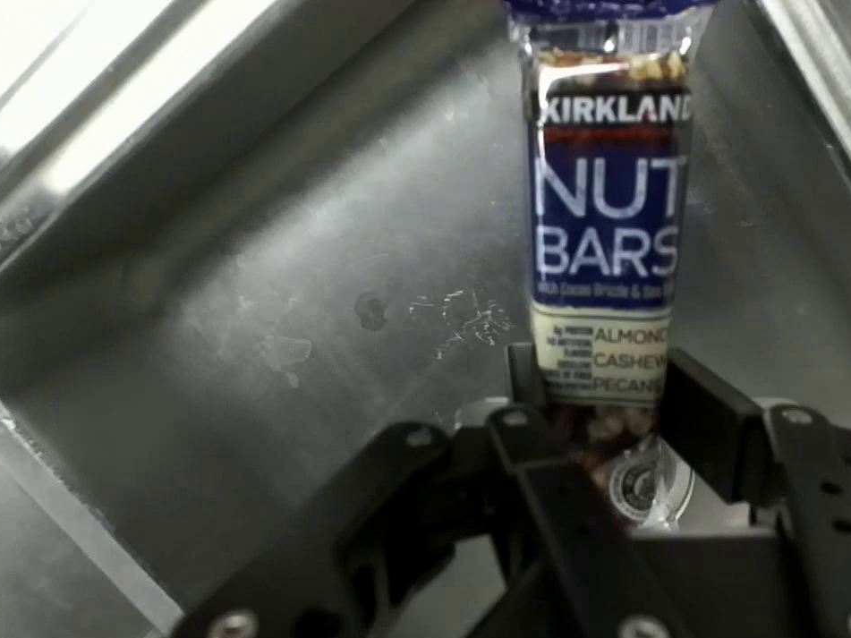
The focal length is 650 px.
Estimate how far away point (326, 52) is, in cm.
29.4
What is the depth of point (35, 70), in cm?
24.3
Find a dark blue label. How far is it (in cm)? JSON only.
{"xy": [607, 173], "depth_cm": 12.6}
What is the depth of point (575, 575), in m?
0.078
